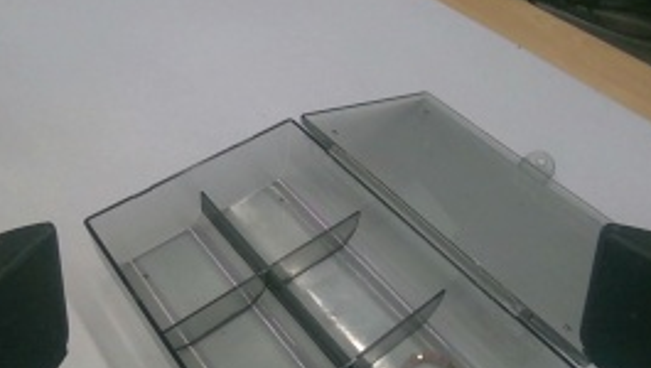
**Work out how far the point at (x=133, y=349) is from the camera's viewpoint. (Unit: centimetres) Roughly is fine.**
24 cm

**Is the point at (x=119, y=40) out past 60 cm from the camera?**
no

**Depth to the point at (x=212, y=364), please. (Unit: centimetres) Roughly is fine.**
24 cm

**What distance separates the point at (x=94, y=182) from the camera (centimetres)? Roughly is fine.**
31 cm

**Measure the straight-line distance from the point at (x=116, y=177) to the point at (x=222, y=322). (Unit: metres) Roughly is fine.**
0.12 m

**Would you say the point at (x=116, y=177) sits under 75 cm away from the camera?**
yes

